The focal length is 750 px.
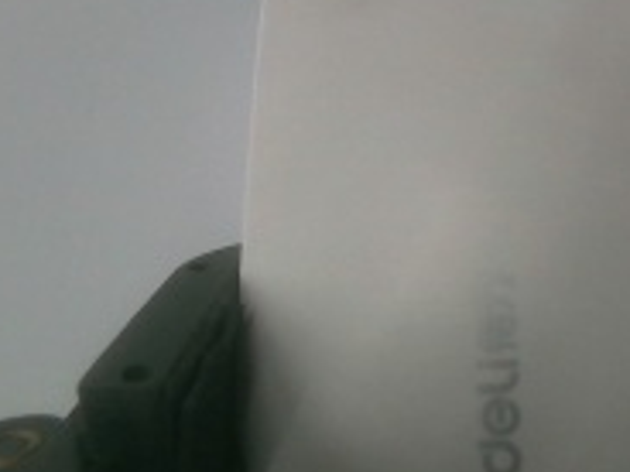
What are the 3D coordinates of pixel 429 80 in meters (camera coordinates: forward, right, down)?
(0.093, 0.015, -0.020)

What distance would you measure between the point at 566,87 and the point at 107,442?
0.217 feet

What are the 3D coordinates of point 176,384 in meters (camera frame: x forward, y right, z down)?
(0.074, -0.013, 0.014)

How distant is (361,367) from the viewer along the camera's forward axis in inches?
3.37

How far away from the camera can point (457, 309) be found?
85 millimetres

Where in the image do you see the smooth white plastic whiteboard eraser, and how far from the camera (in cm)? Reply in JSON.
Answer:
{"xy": [501, 302], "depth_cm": 8.5}

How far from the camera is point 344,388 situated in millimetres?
85

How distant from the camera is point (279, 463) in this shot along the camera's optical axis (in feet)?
0.28

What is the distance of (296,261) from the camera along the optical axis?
90 millimetres

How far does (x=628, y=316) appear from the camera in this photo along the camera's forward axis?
0.270 feet

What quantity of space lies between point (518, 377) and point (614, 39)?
0.148 ft

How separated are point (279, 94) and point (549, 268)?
4.1 cm

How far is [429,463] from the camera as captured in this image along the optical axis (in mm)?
82

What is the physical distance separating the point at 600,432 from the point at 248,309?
43 millimetres

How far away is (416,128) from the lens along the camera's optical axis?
0.09 m
